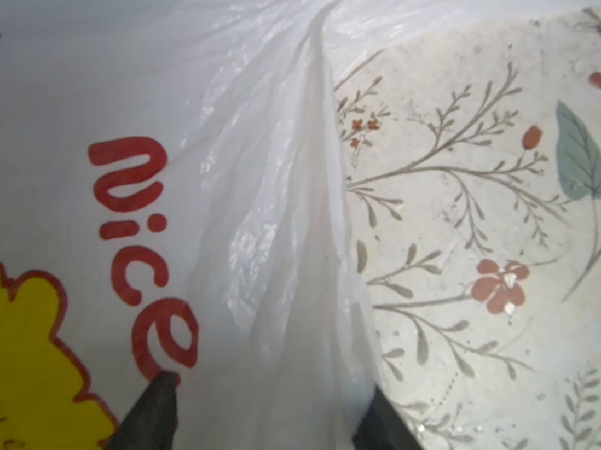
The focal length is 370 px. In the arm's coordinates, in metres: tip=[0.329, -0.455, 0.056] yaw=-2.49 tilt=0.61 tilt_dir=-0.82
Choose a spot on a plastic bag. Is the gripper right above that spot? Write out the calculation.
Plastic bag: pixel (38, 173)
Spot straight below the gripper: (265, 350)
Offset right in the picture: about -0.083 m
Offset up in the picture: about 0.059 m
Picture right, in the arm's axes = (cos(yaw), sin(yaw)) = (cos(-2.49), sin(-2.49)) = (-0.795, -0.606)
Picture up, in the arm's axes = (-sin(yaw), cos(yaw)) = (0.606, -0.795)
Move = offset right * picture right + offset up * picture up = -0.083 * (-0.795, -0.606) + 0.059 * (0.606, -0.795) = (0.102, 0.003) m
Goal = tip + move = (0.329, -0.455) + (0.102, 0.003) = (0.431, -0.452) m
Length of the move = sqrt(0.102^2 + 0.003^2) = 0.102 m
Lined up (within 0.02 m)? 0.102 >= 0.02, so no
